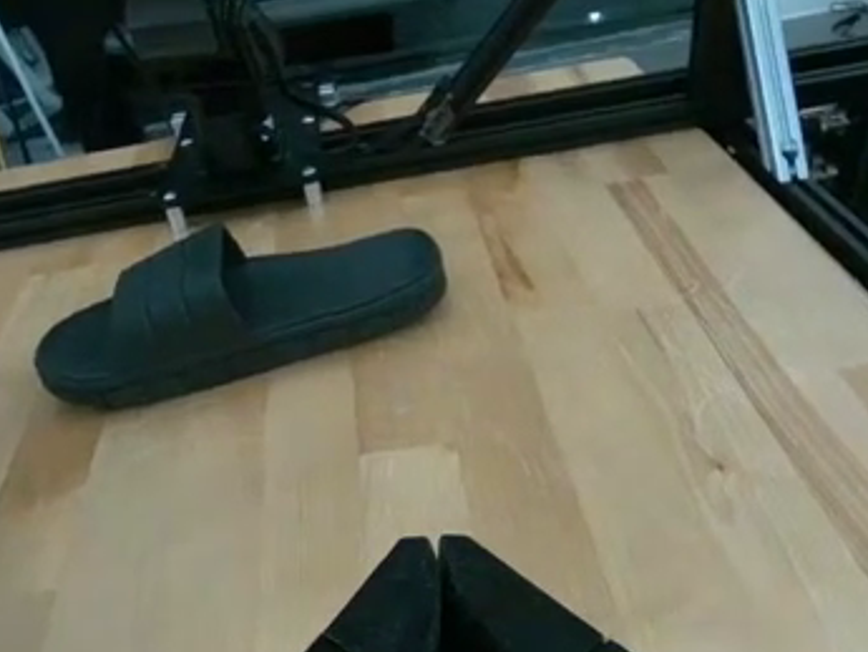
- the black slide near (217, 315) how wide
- 0.083 m
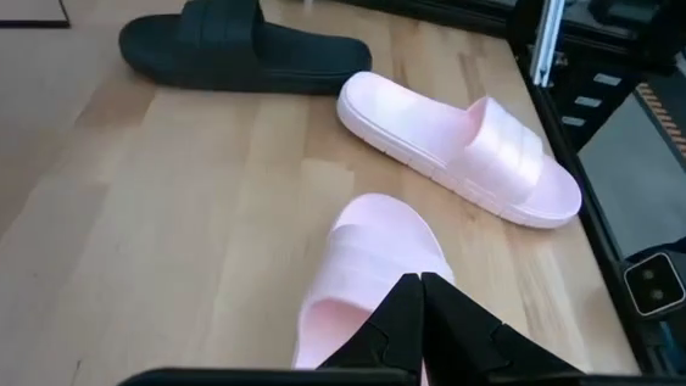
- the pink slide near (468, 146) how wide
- 0.090 m
